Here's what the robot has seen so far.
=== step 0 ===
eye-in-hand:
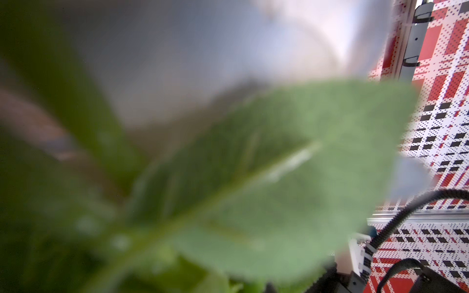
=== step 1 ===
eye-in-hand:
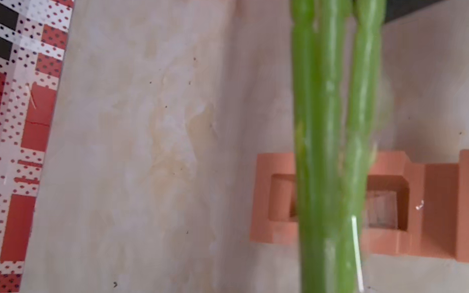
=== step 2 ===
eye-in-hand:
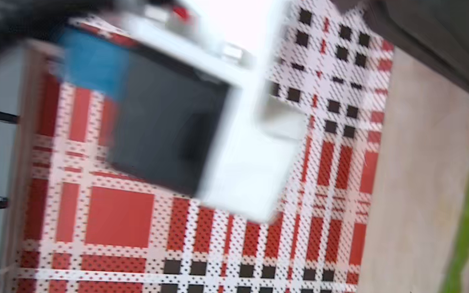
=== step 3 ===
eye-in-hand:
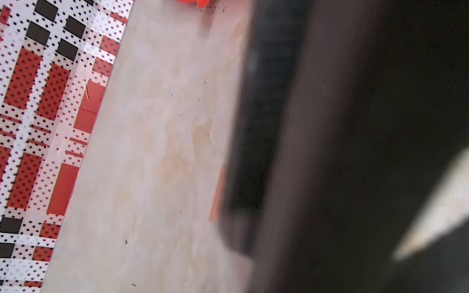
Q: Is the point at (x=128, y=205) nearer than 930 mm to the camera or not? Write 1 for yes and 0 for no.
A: 1
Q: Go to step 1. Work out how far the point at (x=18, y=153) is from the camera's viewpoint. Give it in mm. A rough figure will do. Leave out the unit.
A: 440
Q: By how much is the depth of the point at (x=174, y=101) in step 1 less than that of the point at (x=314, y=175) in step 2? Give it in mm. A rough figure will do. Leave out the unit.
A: 211
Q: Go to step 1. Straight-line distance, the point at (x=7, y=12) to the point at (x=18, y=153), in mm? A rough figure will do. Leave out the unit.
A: 133
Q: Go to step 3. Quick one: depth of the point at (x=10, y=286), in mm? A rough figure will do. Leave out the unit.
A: 520
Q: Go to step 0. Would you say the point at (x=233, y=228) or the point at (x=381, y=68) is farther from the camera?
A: point at (x=381, y=68)
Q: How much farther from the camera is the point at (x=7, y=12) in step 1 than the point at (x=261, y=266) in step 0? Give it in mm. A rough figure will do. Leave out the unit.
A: 366
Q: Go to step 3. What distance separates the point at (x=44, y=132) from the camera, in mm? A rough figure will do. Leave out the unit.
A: 535
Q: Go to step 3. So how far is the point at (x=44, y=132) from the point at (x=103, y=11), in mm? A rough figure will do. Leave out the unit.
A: 177
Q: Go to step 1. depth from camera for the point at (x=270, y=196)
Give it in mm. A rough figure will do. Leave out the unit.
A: 168
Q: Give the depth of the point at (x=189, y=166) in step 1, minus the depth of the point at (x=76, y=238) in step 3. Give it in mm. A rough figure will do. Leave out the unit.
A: -192
